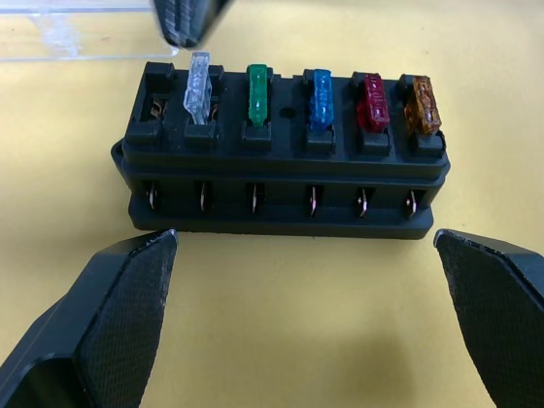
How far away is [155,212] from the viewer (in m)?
0.12

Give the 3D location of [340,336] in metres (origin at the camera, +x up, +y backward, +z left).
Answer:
(-0.036, -0.104, -0.019)

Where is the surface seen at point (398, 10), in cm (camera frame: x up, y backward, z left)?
(9.8, -19.3, -6.4)

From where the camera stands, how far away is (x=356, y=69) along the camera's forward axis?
165 millimetres

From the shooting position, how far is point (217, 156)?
10.3cm

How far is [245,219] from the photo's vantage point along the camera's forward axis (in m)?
0.12

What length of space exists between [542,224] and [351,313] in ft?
0.24

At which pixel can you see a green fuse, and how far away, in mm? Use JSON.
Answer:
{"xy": [256, 94], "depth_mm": 107}

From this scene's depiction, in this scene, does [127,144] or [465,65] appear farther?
[465,65]

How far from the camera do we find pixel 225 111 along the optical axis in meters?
0.11

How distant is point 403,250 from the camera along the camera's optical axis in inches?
4.75

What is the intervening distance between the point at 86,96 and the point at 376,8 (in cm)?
14.3

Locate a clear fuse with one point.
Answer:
(198,92)

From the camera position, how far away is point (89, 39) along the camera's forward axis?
0.555 feet

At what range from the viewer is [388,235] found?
12.0 cm

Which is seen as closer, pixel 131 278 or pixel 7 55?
pixel 131 278

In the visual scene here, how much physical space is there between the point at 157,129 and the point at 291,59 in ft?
0.28

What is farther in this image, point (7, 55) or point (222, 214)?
point (7, 55)

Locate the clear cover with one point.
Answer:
[56, 32]

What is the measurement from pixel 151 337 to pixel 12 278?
0.195 ft
